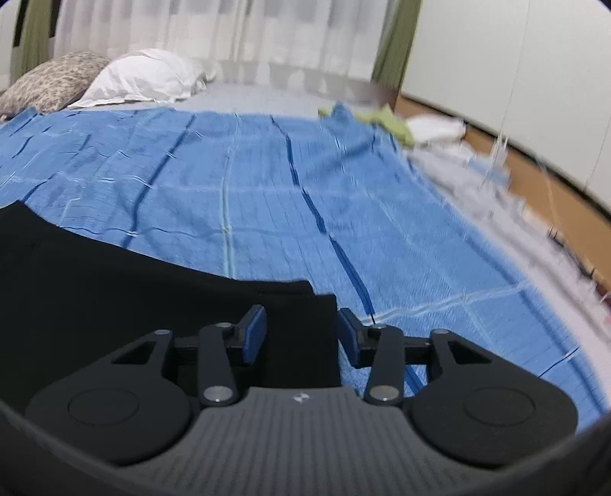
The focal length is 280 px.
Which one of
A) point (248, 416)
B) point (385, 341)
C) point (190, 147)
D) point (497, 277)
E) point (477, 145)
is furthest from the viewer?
point (477, 145)

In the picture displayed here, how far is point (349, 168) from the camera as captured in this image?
0.487m

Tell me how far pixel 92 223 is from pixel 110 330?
16.1cm

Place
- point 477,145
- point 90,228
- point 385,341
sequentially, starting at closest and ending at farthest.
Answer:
point 385,341 < point 90,228 < point 477,145

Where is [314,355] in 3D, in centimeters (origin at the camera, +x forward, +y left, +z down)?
(17.7, -0.6, 7.4)

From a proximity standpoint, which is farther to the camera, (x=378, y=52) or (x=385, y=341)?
(x=378, y=52)

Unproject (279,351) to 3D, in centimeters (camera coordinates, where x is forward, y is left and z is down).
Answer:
(17.6, 1.6, 7.0)

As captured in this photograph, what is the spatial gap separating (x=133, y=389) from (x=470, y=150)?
39.54 inches

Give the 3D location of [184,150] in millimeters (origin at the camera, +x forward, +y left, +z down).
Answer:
(443, 207, -161)

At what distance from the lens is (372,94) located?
5.084ft

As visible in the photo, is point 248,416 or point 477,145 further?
point 477,145

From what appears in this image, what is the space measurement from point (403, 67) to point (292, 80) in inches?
25.26

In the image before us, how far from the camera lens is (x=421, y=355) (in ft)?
0.280

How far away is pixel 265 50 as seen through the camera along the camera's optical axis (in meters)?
1.303

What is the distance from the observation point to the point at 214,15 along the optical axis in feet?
3.621

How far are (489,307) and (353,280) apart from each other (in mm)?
148

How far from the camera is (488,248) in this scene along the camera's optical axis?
33.7 cm

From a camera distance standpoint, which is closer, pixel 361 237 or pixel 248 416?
pixel 248 416

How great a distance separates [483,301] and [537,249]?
26.7cm

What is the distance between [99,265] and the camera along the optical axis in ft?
0.620

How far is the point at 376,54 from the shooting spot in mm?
1347

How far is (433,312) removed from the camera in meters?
0.227

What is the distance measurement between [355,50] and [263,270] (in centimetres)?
161.2
